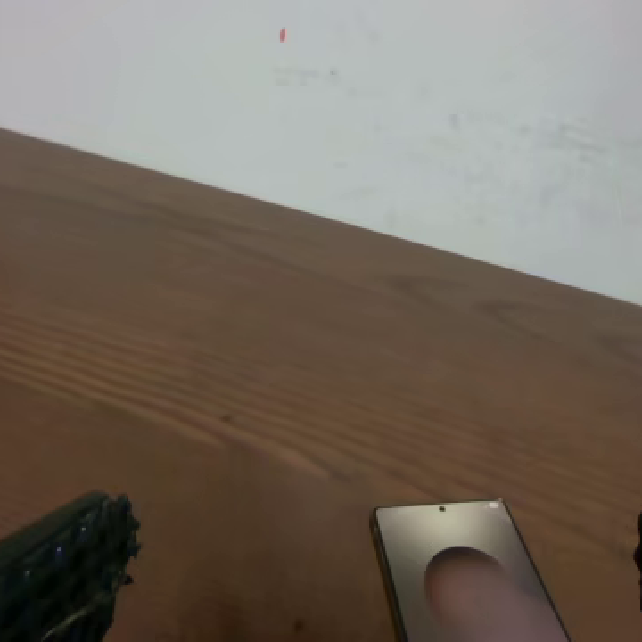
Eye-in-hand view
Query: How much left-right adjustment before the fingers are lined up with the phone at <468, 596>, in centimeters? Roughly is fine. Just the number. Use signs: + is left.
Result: -4
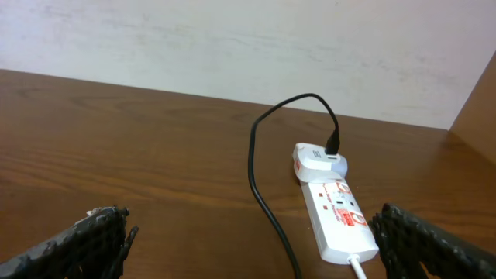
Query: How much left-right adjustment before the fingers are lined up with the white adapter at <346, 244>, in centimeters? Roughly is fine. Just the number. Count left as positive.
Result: -11
